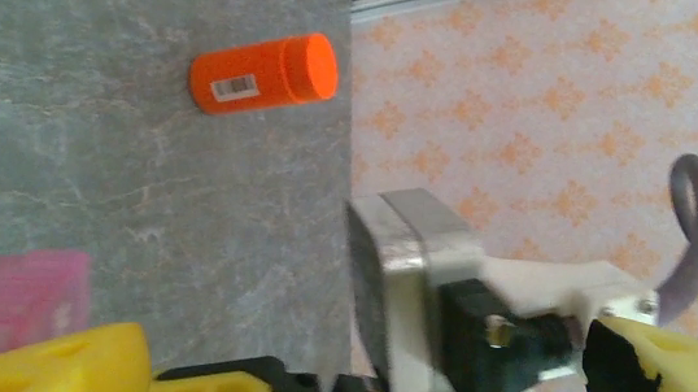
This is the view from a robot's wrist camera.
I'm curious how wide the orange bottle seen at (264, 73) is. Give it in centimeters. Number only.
4.9
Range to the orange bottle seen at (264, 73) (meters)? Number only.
0.382
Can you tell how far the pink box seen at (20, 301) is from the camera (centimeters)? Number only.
9.2
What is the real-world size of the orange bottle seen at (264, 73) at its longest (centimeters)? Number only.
11.9
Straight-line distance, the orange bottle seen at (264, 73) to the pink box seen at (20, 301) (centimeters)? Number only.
30.3
